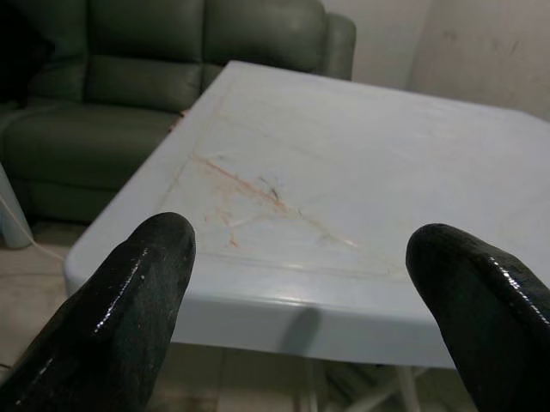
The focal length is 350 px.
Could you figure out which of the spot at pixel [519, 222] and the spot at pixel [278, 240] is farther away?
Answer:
The spot at pixel [519, 222]
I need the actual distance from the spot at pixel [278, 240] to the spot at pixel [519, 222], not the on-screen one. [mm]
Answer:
251 millimeters
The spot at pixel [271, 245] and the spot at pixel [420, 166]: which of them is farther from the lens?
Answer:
The spot at pixel [420, 166]
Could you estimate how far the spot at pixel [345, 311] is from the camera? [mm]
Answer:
193 millimeters
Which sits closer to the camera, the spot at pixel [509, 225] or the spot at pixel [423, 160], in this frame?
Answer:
The spot at pixel [509, 225]
